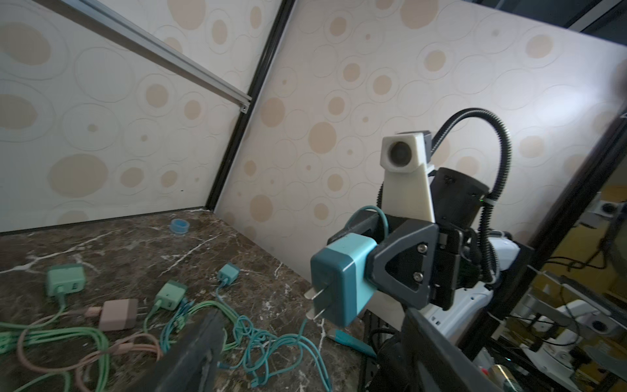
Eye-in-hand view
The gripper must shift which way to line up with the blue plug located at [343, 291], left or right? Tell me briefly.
Confirmed: right.
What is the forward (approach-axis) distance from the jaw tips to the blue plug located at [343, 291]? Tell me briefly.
Approx. 0.028m.
